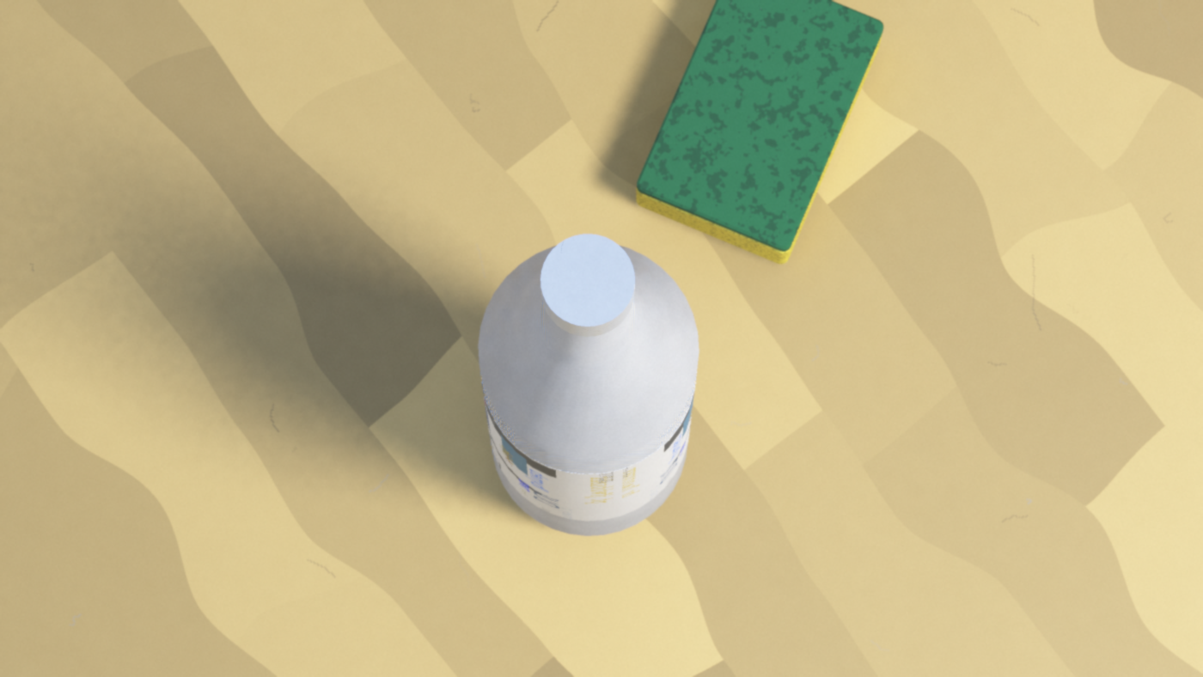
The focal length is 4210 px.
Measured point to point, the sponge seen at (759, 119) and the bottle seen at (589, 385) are 0.8 feet apart.
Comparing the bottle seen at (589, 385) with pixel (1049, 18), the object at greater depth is pixel (1049, 18).
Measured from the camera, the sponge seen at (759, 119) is 5.3 feet away.
